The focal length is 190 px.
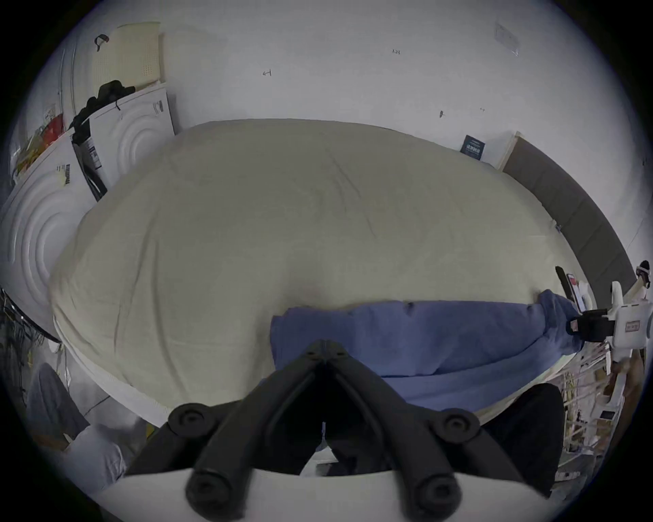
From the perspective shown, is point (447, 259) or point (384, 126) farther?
point (384, 126)

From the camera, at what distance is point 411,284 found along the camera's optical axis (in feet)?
0.812

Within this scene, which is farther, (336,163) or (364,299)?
(336,163)

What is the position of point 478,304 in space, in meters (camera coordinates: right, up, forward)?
(0.224, -0.063, 0.223)

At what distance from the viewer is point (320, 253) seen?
265mm

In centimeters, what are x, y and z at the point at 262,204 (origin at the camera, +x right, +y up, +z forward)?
(-11.2, 10.0, 31.5)

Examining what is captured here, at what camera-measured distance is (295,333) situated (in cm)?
18.4

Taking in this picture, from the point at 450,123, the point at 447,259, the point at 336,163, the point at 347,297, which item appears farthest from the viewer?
the point at 450,123

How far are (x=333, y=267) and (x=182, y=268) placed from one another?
0.217 meters

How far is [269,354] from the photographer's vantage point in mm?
182

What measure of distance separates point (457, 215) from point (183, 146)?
93.9 centimetres

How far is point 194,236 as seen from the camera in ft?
0.855

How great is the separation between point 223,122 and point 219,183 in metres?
0.763

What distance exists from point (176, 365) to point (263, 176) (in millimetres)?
375

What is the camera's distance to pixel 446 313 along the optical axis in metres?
0.214

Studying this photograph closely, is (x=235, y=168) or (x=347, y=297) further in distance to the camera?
(x=235, y=168)

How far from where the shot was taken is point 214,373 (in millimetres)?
160

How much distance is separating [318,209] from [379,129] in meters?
0.830

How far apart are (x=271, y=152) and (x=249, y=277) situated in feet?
1.285

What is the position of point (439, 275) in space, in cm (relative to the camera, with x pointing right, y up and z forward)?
(17.2, -2.1, 26.2)

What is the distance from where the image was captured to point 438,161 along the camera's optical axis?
0.597 metres

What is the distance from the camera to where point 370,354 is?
18.1 cm

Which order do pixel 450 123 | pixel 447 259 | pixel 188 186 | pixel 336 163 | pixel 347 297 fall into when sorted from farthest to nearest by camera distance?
pixel 450 123, pixel 336 163, pixel 188 186, pixel 447 259, pixel 347 297
